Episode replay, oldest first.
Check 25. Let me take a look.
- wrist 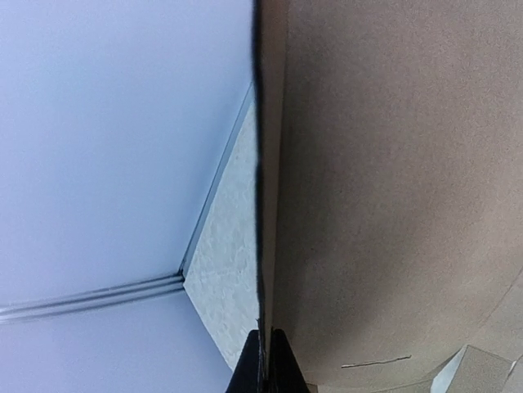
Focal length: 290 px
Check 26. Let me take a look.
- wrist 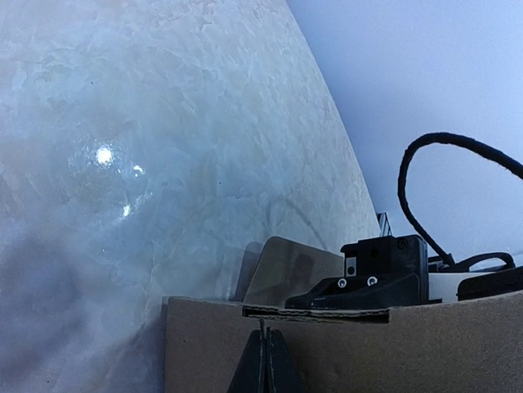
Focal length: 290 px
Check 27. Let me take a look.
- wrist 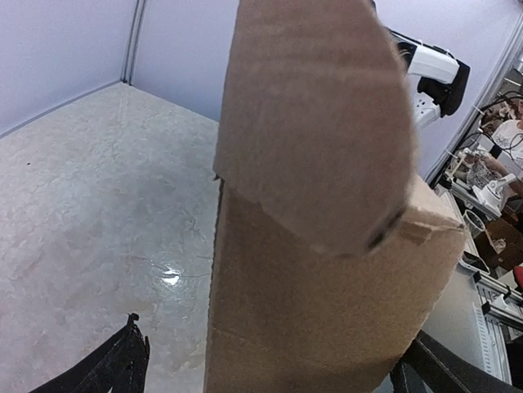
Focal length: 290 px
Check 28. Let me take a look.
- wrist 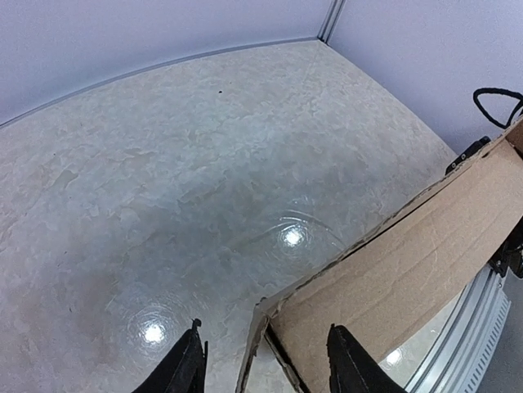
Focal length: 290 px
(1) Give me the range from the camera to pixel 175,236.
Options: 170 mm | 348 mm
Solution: 348 mm
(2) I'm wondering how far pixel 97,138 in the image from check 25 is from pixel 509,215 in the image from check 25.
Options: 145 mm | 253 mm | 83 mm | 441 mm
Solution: 441 mm
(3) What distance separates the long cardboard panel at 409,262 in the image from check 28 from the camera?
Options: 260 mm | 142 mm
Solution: 142 mm
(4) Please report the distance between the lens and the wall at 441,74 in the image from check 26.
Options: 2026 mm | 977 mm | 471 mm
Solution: 471 mm
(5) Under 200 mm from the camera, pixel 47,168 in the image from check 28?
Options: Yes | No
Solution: No
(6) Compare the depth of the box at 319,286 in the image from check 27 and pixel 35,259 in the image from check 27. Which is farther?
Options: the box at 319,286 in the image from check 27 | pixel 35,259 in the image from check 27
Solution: pixel 35,259 in the image from check 27
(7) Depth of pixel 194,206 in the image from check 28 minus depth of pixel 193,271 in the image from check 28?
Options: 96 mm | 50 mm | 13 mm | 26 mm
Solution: 50 mm
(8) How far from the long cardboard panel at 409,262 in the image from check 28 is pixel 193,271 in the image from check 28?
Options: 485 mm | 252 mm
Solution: 252 mm
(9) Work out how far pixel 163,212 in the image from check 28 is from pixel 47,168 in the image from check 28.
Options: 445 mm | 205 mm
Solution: 205 mm
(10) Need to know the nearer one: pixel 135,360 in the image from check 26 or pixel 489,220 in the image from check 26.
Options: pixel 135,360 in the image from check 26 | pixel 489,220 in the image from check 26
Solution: pixel 135,360 in the image from check 26
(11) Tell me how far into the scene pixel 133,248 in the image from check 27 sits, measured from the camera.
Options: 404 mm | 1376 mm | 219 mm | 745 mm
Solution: 404 mm
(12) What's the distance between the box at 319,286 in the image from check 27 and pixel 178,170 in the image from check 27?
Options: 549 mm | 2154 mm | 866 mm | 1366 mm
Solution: 549 mm
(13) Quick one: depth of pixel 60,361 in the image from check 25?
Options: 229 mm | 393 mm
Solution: 393 mm
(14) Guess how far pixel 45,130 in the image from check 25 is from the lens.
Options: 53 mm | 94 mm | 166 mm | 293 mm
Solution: 293 mm
